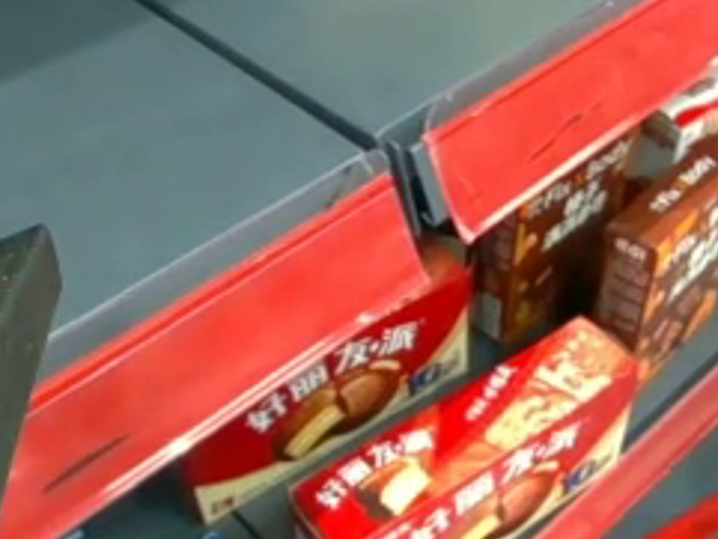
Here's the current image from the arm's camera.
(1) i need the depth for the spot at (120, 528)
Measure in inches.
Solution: ~25.2 inches
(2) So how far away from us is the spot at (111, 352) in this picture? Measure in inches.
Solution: ~10.1 inches
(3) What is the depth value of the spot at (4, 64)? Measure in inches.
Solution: ~13.5 inches
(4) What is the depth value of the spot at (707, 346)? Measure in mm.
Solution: ~742 millimetres
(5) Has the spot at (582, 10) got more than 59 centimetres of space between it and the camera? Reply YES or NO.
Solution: NO
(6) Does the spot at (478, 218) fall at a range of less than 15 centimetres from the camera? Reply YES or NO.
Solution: NO
